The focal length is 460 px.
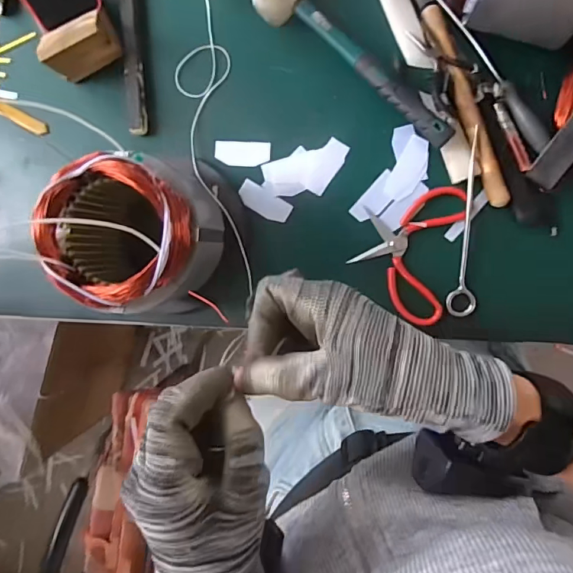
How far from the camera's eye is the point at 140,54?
1.837 ft

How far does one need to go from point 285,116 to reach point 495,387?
45.9cm

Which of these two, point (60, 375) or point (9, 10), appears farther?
point (60, 375)

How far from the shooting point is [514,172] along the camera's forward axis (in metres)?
0.511

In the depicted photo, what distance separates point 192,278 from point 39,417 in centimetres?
63.8

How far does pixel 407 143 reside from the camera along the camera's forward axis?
0.539m

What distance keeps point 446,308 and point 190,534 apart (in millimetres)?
403

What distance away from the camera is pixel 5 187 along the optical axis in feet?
1.995

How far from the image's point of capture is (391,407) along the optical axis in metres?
0.238

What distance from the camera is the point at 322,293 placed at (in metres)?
0.254

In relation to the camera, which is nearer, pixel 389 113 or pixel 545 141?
pixel 545 141

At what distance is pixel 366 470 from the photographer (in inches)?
11.95

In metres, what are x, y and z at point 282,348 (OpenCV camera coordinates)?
(-0.001, 0.036, 0.275)

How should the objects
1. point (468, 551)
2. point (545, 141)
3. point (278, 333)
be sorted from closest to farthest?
1. point (468, 551)
2. point (278, 333)
3. point (545, 141)

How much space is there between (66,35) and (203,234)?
11.10 inches

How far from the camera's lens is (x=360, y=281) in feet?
1.803

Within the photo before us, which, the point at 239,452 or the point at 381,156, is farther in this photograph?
the point at 381,156

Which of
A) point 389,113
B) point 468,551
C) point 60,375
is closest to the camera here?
point 468,551

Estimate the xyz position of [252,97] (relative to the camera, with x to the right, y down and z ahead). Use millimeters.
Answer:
(-43, -248, 576)

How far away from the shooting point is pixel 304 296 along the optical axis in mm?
256

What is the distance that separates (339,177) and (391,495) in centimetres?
37.8

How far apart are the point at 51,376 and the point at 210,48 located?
28.42 inches

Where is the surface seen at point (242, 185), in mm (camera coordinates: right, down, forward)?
(-55, -130, 566)
